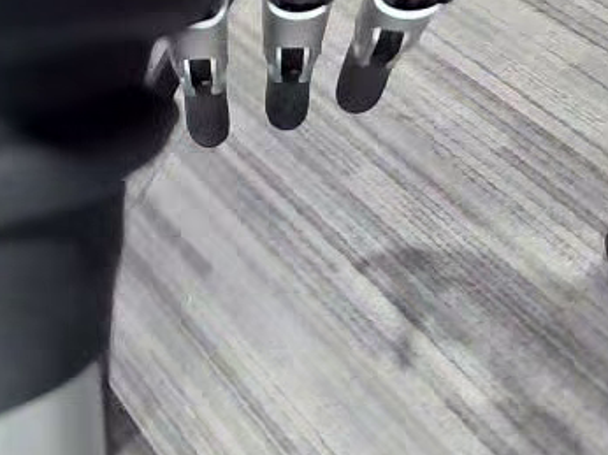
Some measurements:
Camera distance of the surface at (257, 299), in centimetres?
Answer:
71.6 centimetres
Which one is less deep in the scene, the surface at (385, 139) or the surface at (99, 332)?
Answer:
The surface at (99, 332)
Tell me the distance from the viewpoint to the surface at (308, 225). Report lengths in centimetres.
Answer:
70.2 centimetres
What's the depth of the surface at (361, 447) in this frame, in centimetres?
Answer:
66.4 centimetres
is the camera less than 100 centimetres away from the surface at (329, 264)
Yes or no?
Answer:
Yes
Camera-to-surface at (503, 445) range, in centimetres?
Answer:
62.2 centimetres
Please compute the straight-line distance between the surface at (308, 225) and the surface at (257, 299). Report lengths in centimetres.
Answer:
12.2 centimetres
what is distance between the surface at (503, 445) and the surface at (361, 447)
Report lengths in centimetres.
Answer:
15.6 centimetres
